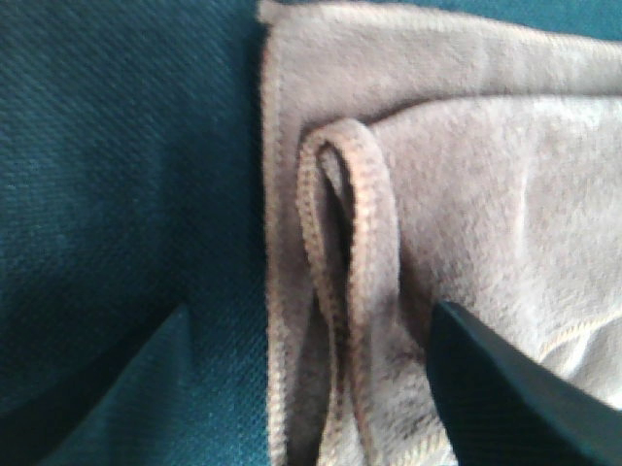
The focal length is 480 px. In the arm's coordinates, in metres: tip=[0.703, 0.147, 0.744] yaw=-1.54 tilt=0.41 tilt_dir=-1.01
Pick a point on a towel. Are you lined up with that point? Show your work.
Towel: at (443, 160)
Going straight down, the gripper lands at: (299, 328)
Gap right in the picture ≈ 0.041 m
Gap up in the picture ≈ 0.044 m
Picture right, in the arm's axes = (cos(yaw), sin(yaw)) = (cos(-1.54), sin(-1.54)) = (0.031, -1.000)
Picture up, in the arm's axes = (-sin(yaw), cos(yaw)) = (1.000, 0.031)
Move = gap right · picture right + gap up · picture up = 0.041 · (0.031, -1.000) + 0.044 · (1.000, 0.031) = (0.045, -0.040) m
New position = tip + move = (0.703, 0.147) + (0.045, -0.040) = (0.748, 0.107) m
Length of the move = √(0.045² + (-0.040)²) = 0.060 m
Lined up (within 0.02 m)? 0.060 ≥ 0.02, so no
